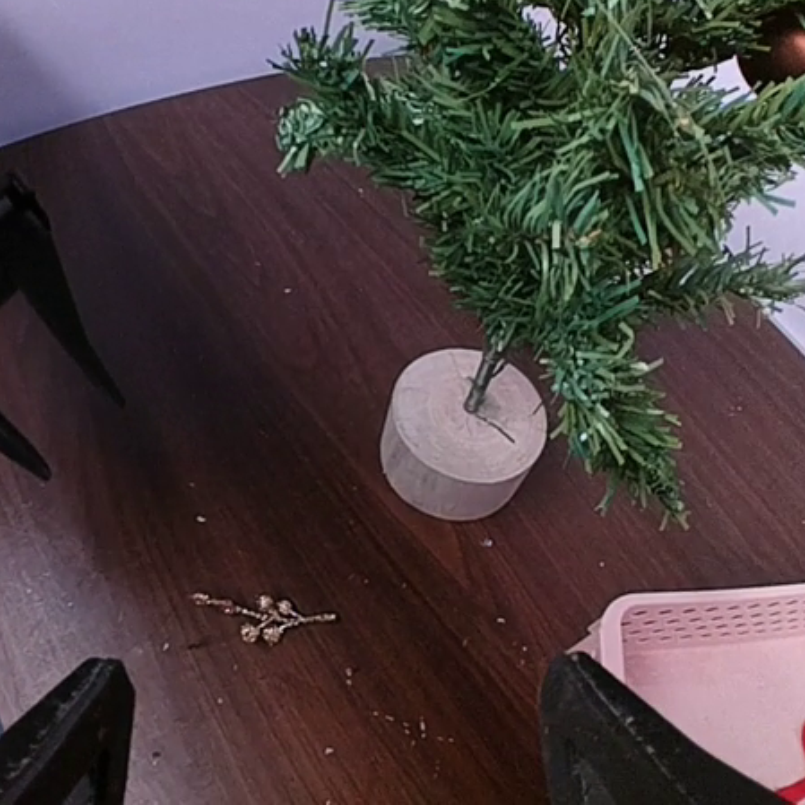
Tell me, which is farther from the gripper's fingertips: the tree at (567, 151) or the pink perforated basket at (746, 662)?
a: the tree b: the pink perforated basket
b
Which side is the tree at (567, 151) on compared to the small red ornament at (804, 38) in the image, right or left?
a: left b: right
a
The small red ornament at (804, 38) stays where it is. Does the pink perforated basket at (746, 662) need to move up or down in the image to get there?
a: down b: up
b
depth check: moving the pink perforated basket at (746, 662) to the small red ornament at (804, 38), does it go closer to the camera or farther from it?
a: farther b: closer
b
